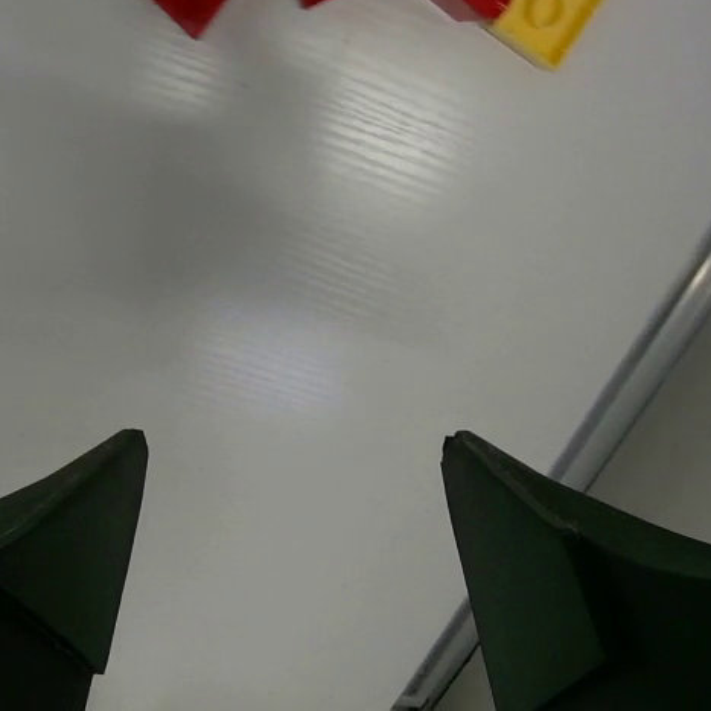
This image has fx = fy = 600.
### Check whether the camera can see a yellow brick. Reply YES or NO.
YES.

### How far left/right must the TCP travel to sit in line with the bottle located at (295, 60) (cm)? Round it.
Not visible.

